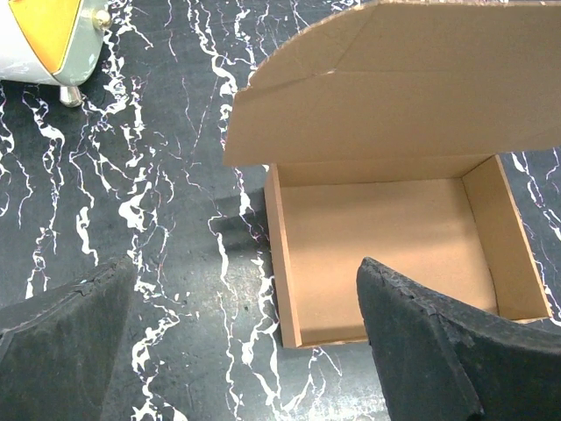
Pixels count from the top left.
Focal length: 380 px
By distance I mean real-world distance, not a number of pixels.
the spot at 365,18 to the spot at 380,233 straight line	315 mm
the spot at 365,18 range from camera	168 mm
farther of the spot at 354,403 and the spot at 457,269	the spot at 457,269
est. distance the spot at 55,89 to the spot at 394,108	400 mm
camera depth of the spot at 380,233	452 mm
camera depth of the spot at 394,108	265 mm
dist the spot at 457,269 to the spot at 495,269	42 mm
